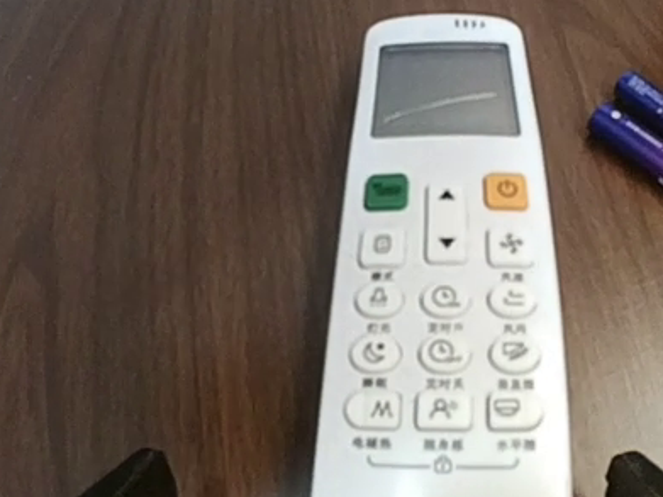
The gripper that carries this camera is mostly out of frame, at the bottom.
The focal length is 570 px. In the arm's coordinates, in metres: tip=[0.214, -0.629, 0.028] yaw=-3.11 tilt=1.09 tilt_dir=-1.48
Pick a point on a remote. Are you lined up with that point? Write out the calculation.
Remote: at (441, 477)
Spot straight below the gripper: (389, 489)
Gap right in the image ≈ 0.010 m
Gap up in the image ≈ 0.001 m
Image right, in the arm's axes = (cos(yaw), sin(yaw)) = (cos(-3.11), sin(-3.11)) = (-1.000, -0.032)
Image up, in the arm's axes = (-sin(yaw), cos(yaw)) = (0.032, -1.000)
Move = gap right * image right + gap up * image up = 0.010 * (-1.000, -0.032) + 0.001 * (0.032, -1.000) = (-0.010, -0.001) m
Goal = tip + move = (0.214, -0.629) + (-0.010, -0.001) = (0.204, -0.630) m
Distance to move = sqrt((-0.010)^2 + (-0.001)^2) = 0.010 m
Lined up (within 0.02 m)? 0.010 < 0.02, so yes
